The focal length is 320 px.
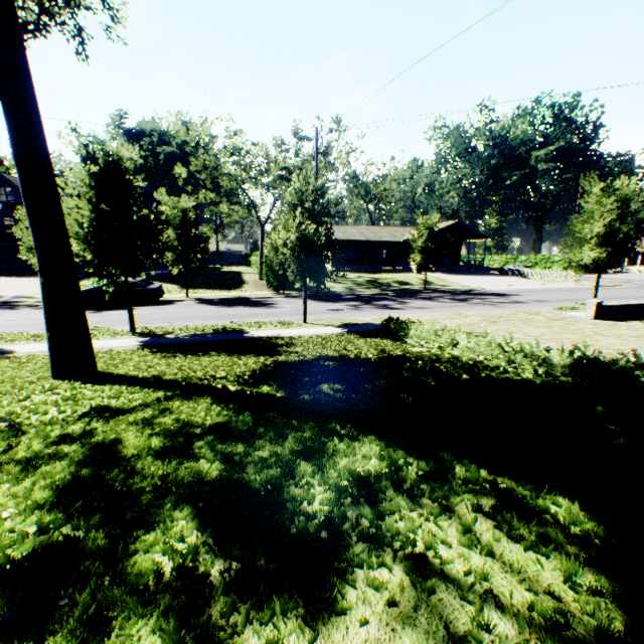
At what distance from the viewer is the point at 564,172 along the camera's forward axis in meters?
66.4

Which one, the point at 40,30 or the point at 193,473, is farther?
the point at 40,30

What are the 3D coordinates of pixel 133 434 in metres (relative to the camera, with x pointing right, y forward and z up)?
(-2.20, 3.75, -1.31)

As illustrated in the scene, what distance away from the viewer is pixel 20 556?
214cm

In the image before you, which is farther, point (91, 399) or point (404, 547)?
point (91, 399)

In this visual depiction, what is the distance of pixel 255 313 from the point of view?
695 inches

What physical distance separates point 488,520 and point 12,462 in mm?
4489

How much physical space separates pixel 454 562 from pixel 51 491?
3.18 metres

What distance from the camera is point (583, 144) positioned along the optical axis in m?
68.4

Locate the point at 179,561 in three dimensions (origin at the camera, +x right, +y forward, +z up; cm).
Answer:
(-89, 201, -150)

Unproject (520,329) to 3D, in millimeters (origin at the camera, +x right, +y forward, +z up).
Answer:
(7980, 12930, -303)

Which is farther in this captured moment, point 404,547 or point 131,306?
point 131,306

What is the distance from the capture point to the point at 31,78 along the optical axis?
19.9 ft

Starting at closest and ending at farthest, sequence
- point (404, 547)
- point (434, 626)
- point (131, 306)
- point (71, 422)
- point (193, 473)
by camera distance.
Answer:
point (434, 626), point (404, 547), point (193, 473), point (71, 422), point (131, 306)

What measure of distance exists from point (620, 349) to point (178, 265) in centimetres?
2387

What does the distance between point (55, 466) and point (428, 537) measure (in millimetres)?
3443

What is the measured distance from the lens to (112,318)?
53.6 feet

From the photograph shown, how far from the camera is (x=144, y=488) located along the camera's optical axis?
2.77 m

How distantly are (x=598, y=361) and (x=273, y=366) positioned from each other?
5895mm

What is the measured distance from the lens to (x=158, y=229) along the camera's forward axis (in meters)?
13.8

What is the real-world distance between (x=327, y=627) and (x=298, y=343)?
9.07m

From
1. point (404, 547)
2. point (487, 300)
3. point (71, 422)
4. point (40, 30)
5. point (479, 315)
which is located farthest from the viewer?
point (487, 300)

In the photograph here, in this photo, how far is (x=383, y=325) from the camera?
1248 cm
